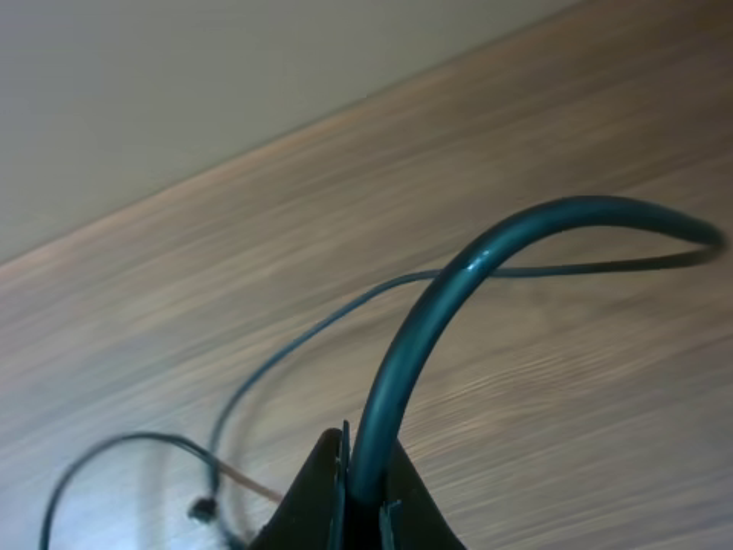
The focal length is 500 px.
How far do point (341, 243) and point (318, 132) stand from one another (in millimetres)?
161

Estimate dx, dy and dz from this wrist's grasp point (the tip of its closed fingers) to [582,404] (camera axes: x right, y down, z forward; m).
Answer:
(0.150, 0.054, 0.247)

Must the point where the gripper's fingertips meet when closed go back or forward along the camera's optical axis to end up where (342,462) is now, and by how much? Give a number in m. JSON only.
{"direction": "back", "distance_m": 0.017}

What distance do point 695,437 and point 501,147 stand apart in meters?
0.291

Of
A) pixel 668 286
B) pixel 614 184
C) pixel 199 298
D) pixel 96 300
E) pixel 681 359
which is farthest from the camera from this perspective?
pixel 96 300

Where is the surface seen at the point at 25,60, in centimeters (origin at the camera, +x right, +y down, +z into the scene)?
(-29.4, -18.5, 42.0)

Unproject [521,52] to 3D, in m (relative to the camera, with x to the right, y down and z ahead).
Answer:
(0.170, -0.244, 0.542)

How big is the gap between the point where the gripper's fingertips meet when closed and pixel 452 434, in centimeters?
27.6

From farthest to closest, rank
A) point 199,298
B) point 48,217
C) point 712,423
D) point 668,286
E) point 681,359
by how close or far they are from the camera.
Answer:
point 48,217 > point 199,298 > point 668,286 > point 681,359 > point 712,423

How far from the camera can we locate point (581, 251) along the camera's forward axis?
401 mm

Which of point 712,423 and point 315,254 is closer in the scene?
point 712,423

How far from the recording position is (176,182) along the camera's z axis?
0.562 m

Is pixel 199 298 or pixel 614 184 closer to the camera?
pixel 614 184

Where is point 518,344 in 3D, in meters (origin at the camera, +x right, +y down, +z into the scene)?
(0.114, 0.052, 0.374)

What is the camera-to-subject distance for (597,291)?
1.251 ft

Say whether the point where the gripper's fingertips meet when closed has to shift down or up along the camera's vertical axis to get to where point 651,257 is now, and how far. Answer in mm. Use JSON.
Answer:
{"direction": "up", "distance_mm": 48}

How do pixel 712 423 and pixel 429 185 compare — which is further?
pixel 429 185

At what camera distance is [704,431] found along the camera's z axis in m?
0.315

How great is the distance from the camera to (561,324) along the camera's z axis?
0.375 meters

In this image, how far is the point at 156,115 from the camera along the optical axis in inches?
19.46

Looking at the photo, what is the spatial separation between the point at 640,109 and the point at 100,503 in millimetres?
581

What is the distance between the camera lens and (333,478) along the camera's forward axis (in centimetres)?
7.2

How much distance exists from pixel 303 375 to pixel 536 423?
0.181 m

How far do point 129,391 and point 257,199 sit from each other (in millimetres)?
224

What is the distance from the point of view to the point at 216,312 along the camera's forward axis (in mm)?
459

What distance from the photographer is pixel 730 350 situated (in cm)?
33.6

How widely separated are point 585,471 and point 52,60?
20.97 inches
